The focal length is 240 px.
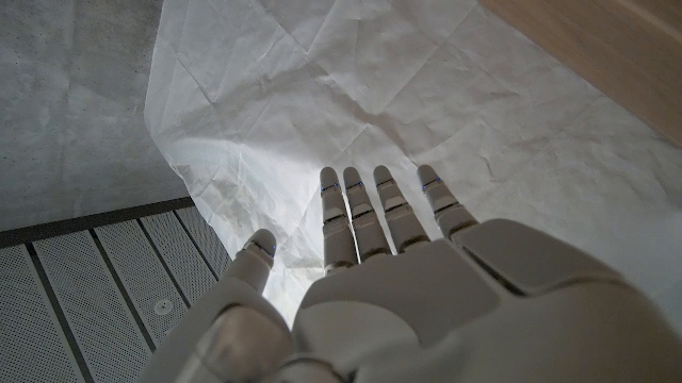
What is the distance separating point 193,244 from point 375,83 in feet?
4.786

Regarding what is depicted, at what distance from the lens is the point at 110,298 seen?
107.4cm

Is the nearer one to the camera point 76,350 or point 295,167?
point 295,167

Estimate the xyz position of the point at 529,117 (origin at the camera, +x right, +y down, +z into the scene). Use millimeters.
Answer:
(305, -116, 373)

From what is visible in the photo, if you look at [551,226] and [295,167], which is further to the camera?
[295,167]

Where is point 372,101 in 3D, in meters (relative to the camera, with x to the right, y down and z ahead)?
(0.072, -0.172, 0.462)

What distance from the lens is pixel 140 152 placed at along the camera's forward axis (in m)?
1.203

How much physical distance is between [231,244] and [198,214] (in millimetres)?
1085

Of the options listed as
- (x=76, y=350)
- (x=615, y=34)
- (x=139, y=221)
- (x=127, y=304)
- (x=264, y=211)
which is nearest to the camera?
(x=615, y=34)

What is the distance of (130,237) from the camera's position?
129.4 centimetres

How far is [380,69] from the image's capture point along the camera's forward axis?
459mm

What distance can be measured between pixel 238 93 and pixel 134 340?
42.74 inches

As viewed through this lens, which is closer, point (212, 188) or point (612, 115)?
point (612, 115)

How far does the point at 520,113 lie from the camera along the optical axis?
377 millimetres

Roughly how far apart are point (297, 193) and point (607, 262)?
0.546 meters

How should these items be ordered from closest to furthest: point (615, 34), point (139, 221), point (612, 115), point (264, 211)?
point (615, 34), point (612, 115), point (264, 211), point (139, 221)

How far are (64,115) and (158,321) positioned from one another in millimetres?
871

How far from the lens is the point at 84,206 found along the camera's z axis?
47.13 inches

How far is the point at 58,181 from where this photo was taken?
3.385 feet

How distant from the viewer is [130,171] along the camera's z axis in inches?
48.72

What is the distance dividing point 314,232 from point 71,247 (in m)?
1.326

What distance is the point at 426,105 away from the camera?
42.5 cm

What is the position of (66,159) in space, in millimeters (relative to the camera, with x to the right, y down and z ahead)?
(-1126, -148, 993)
